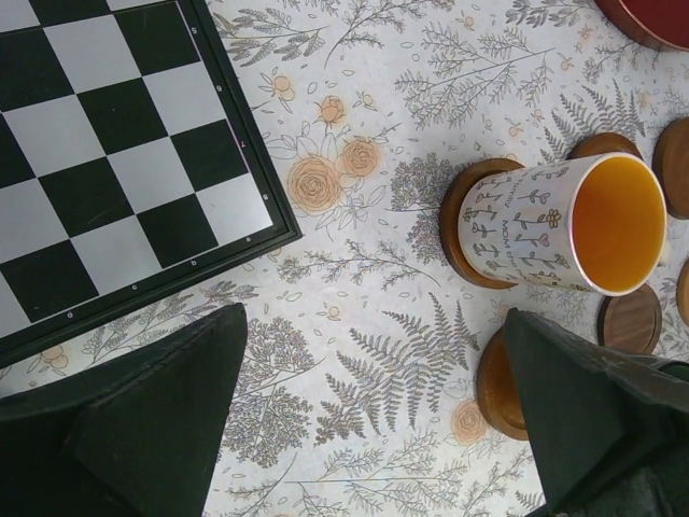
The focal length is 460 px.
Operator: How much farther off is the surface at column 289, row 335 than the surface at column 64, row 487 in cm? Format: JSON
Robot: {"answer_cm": 26.4}
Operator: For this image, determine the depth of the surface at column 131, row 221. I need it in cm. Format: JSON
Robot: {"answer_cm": 27.7}
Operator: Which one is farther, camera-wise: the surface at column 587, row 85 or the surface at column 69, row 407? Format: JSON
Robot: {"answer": "surface at column 587, row 85"}
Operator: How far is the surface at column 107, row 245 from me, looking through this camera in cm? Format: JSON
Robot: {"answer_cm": 27.3}
